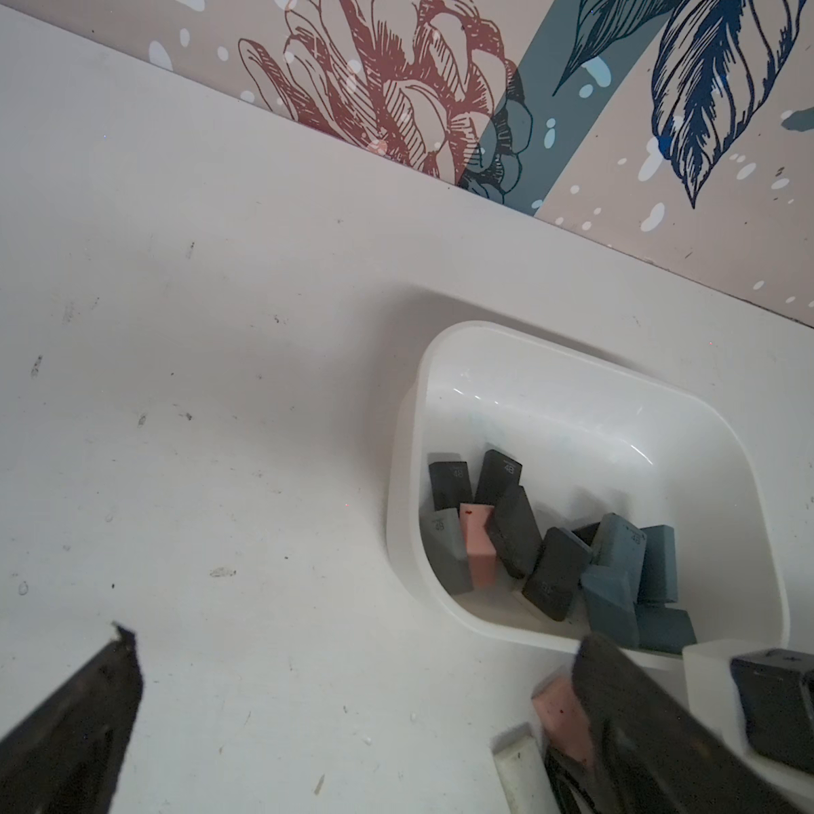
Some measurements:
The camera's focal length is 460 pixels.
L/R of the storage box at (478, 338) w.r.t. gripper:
right
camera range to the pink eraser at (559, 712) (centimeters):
26.4
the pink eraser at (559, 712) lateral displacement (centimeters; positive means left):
-12.1
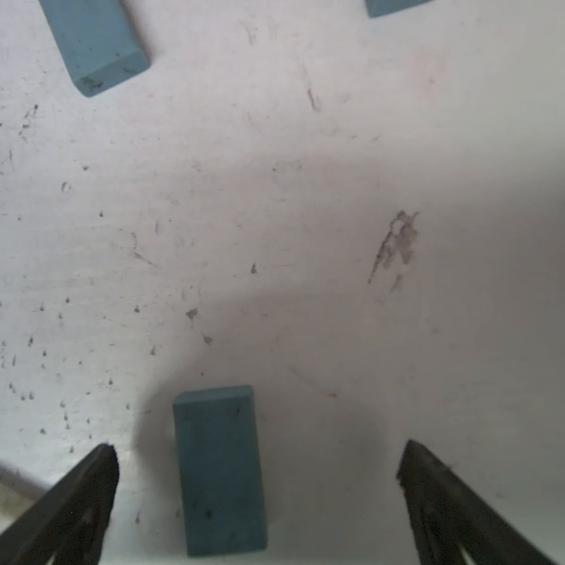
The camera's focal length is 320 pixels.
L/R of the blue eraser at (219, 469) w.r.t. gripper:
left
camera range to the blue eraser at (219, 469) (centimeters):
9.6
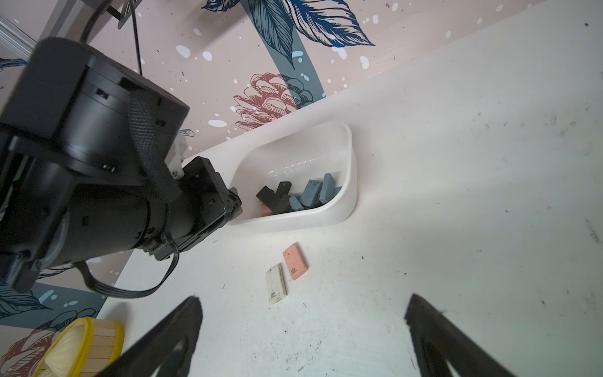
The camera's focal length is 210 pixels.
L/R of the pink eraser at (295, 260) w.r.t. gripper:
left
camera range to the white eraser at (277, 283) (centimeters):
30.8
